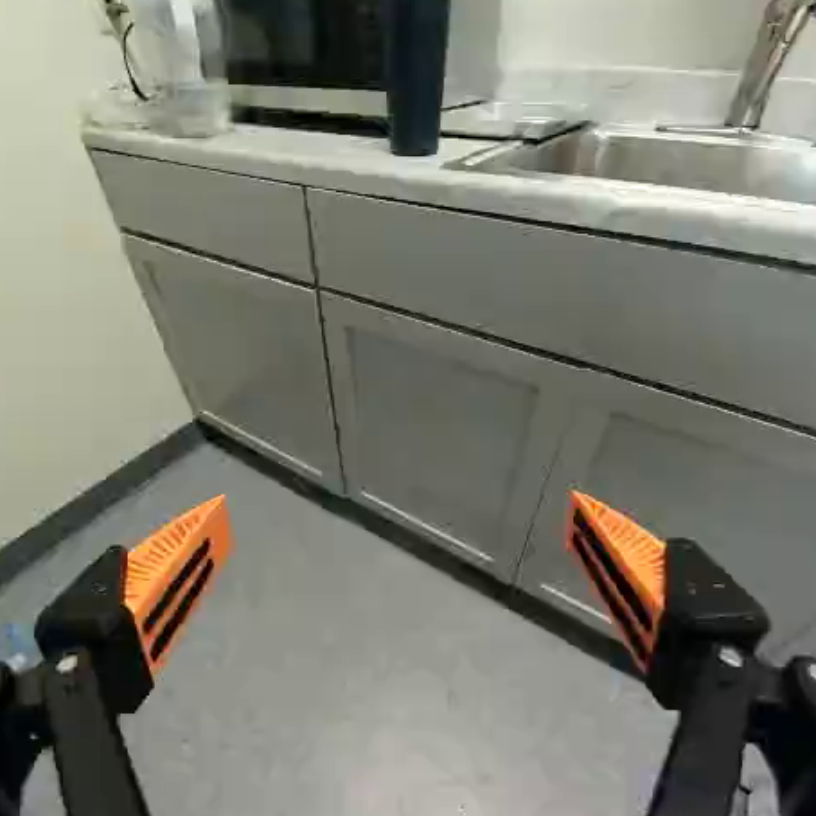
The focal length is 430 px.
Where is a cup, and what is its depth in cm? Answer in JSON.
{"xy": [417, 76], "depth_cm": 54.5}
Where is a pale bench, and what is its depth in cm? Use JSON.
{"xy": [301, 157], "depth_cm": 61.6}
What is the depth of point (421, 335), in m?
0.666
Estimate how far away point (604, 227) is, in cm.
45.3
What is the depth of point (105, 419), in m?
1.054
